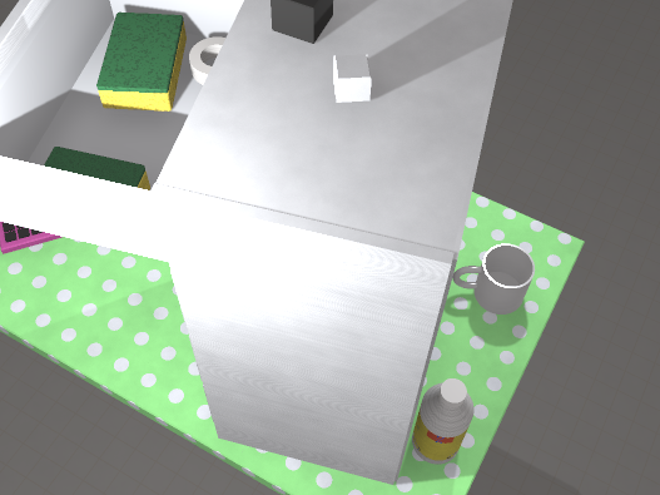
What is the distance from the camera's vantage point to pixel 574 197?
2105 mm

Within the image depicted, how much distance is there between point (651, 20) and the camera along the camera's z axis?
246.4 centimetres

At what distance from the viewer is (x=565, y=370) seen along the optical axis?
1846 mm

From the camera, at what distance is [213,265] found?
0.69 meters

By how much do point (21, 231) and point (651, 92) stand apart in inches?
70.35

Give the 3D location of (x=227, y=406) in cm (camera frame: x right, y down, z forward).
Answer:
(-12.0, 18.6, 97.1)

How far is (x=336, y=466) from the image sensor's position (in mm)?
1049

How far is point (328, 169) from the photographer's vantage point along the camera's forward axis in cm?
64.3

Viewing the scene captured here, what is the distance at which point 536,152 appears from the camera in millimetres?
2183

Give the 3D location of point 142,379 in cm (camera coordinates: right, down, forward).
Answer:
(-25.4, 17.8, 112.2)

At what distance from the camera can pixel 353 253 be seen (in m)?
0.62

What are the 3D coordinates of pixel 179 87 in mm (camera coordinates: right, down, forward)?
(-157, -167, 860)

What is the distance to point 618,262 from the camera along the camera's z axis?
2.00 m

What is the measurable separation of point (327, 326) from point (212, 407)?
0.32 meters
